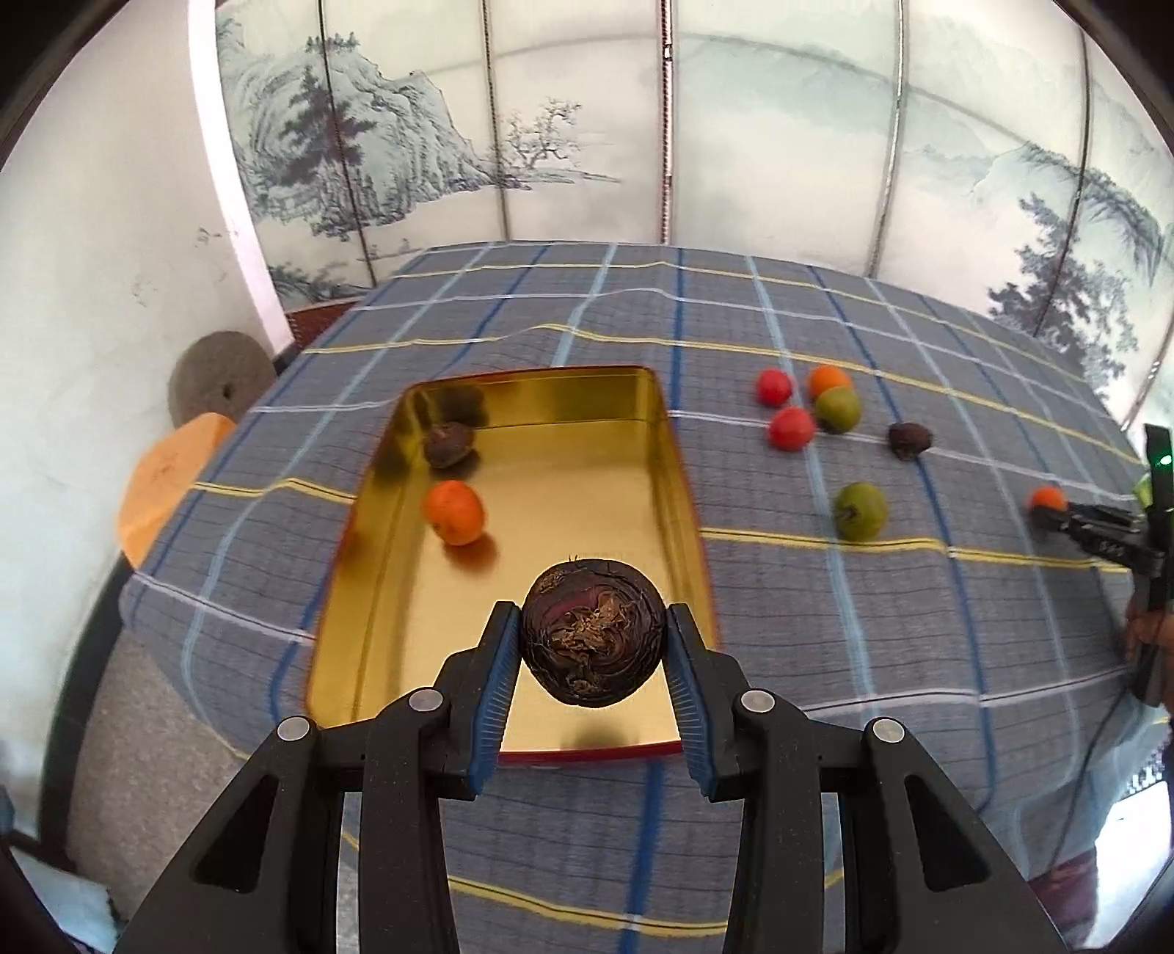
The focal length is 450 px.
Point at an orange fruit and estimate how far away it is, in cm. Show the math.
Position in the image: (454, 511)
Edges: (436, 484), (474, 540)
Span in pixels = sqrt((474 - 436)**2 + (540 - 484)**2) = 68 px
True span ~ 3.8 cm
Depth = focal length * true span / span in pixels = 450 * 3.8 / 68 = 25.1 cm
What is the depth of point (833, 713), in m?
0.18
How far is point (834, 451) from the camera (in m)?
0.30
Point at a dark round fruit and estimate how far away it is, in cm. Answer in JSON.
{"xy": [593, 617], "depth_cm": 10.7}
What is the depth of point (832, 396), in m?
0.30
